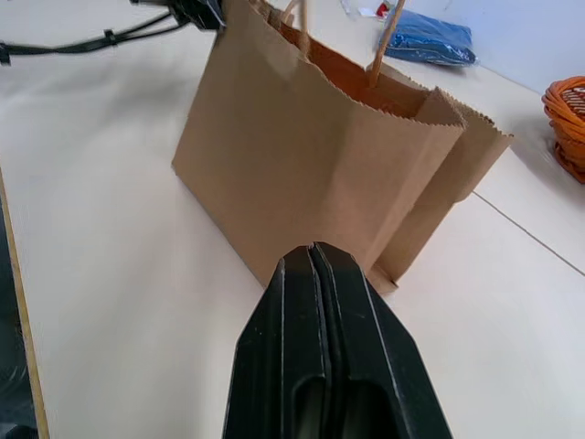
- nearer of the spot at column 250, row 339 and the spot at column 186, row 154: The spot at column 250, row 339.
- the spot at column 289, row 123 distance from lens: 7.2 inches.
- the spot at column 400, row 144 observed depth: 6.0 inches.
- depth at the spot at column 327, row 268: 2.9 inches.
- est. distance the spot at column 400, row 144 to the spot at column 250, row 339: 4.6 inches.
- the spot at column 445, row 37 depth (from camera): 24.3 inches.
